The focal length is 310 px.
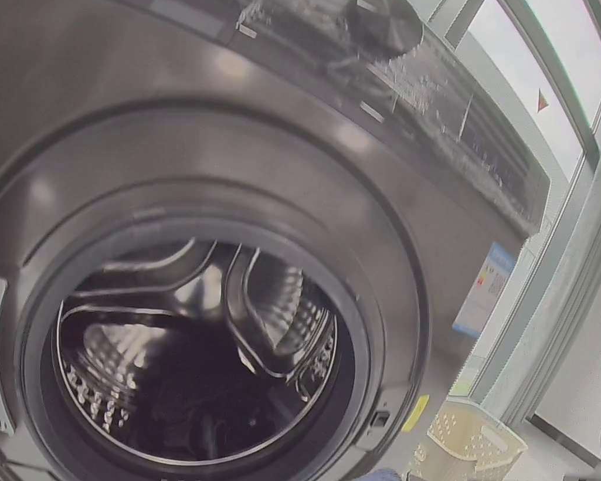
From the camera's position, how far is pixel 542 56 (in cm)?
119.1

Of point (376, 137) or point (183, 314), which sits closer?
point (376, 137)

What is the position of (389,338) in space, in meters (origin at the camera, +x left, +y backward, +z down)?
(-0.087, -0.287, 0.097)

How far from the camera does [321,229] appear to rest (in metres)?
0.246

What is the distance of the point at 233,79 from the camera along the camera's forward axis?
0.198 m

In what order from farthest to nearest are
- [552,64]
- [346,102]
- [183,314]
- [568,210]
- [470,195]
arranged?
[568,210]
[552,64]
[183,314]
[470,195]
[346,102]

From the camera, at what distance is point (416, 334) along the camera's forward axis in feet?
0.960

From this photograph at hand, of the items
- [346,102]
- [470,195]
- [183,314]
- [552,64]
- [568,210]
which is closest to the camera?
[346,102]

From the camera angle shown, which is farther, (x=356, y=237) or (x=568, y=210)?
(x=568, y=210)

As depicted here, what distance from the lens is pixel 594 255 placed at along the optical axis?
1.366m

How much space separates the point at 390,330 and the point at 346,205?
0.440 feet

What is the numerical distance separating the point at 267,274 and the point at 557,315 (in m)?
1.745

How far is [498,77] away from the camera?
1171mm

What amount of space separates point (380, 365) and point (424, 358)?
2.21 inches

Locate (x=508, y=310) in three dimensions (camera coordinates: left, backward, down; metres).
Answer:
(-1.295, -1.589, 0.397)

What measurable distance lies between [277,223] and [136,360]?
41.1 cm

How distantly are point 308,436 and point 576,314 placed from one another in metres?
2.120

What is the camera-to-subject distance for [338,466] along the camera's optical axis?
0.298 m

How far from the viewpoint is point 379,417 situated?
303 mm

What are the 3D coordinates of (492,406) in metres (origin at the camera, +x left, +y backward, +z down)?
(-1.137, -1.399, 0.983)

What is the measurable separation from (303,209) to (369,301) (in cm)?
10.5

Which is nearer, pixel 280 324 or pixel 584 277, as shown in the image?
pixel 280 324

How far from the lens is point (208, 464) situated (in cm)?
32.0
